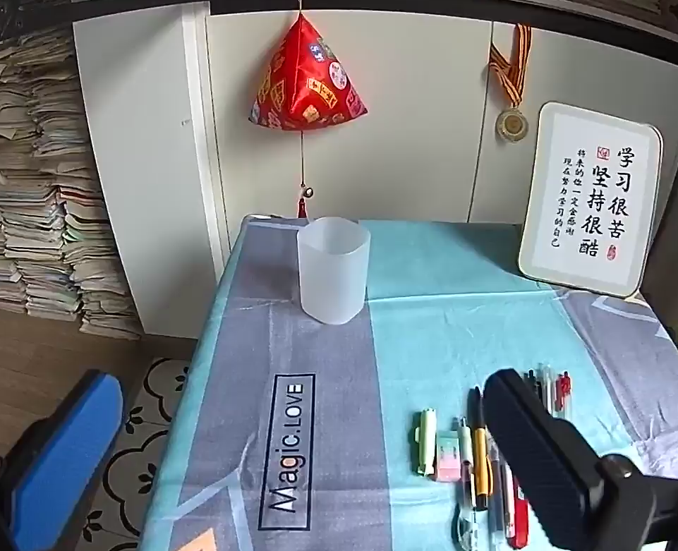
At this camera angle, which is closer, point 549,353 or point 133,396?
point 549,353

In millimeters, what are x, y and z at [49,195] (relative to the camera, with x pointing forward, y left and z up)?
(926, 749, 199)

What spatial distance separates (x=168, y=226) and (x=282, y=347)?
1.767ft

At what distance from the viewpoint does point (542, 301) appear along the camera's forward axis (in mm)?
515

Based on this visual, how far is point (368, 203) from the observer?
2.907 ft

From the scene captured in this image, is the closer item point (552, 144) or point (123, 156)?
point (552, 144)

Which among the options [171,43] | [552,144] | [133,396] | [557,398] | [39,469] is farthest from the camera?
[133,396]

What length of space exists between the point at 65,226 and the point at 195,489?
3.141 feet

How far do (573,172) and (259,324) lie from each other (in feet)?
1.471

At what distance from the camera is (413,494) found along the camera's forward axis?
0.319 m

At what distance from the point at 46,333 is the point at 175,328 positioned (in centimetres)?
49.7

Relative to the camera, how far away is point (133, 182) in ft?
2.622

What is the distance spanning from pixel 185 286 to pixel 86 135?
42.0cm

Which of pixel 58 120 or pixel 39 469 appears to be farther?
pixel 58 120

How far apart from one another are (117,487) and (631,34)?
146.6 cm

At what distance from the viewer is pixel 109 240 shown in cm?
99.7

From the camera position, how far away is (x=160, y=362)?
3.574 ft

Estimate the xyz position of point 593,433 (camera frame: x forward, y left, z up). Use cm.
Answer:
(35.6, -25.4, -15.9)

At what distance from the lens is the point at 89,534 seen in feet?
2.222

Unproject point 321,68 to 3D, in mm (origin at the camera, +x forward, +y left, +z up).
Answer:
(630, 24, 328)

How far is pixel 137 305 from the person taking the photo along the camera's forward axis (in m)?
1.009

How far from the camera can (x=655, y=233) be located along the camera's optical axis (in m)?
0.909

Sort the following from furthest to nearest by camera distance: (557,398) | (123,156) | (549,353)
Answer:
(123,156), (549,353), (557,398)
